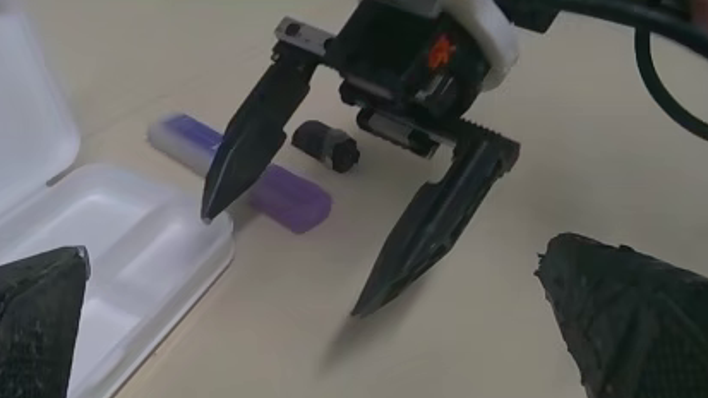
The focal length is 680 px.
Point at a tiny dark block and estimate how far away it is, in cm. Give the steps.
Pixel: (323, 148)
Edges: (298, 127), (357, 162)
Size in the image = √((357 - 298)² + (162 - 127)²) = 69 px
Real size ≈ 3.9 cm
Distance from the camera = focal length · real size / size in the image = 680 · 3.9 / 69 = 38.4 cm
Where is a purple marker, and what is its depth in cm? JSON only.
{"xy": [292, 199], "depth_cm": 32.1}
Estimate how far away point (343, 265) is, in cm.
30.1
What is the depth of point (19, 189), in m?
0.326
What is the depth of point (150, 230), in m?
0.310
